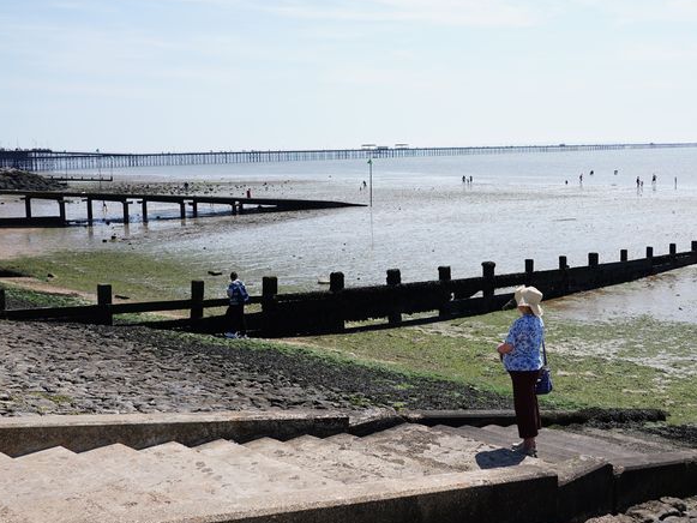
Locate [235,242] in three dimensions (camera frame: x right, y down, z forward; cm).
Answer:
(-631, -105, 5006)

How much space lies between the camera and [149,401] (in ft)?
37.3

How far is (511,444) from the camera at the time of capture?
30.0ft

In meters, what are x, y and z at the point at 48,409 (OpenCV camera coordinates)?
(-3.39, 1.68, 10.25)

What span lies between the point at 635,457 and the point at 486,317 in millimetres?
16567

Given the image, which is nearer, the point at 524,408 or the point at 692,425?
the point at 524,408

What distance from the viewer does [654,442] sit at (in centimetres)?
1036

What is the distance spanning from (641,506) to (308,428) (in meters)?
3.34

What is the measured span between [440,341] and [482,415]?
35.6 ft

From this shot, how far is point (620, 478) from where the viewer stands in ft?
25.2

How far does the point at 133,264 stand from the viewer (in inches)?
1604

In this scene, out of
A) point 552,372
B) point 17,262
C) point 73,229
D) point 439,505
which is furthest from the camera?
point 73,229

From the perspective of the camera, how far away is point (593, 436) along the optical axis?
10329 mm

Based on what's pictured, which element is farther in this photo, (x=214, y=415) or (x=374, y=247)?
(x=374, y=247)

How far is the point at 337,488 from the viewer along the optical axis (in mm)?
6176

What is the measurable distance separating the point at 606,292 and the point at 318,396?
19.6m

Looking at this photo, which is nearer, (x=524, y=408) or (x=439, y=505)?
(x=439, y=505)

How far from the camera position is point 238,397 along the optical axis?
12.1m

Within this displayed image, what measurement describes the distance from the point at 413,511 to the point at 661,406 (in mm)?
10212

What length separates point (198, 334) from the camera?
18877 millimetres

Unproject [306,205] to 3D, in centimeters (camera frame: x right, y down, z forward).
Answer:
(-347, -464, 7381)

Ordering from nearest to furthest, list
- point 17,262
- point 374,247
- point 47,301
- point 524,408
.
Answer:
point 524,408 → point 47,301 → point 17,262 → point 374,247

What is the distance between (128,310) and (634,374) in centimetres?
1039
